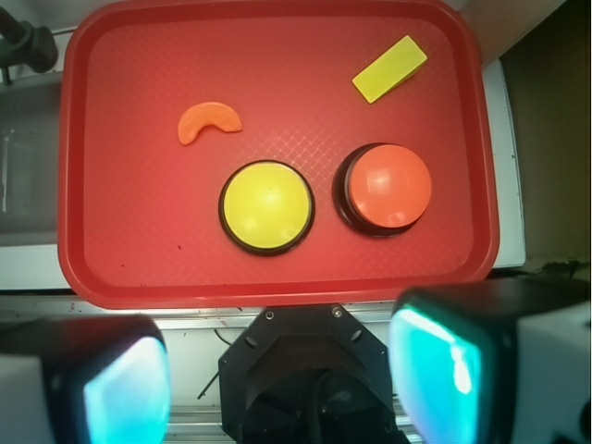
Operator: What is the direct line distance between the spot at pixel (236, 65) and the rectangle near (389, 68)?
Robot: About 14.8 cm.
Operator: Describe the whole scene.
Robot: A red tray holds two round push buttons, one yellow and one orange-red, along with a small orange curved piece and a yellow block. Parts of a gripper with glowing blue-green surfaces show along the bottom edge of the picture.
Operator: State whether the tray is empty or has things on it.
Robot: Has things on it
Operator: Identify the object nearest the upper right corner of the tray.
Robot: It is a yellow rectangular block.
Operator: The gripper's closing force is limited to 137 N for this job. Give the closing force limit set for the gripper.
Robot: The gripper's closing force limit is 137 N.
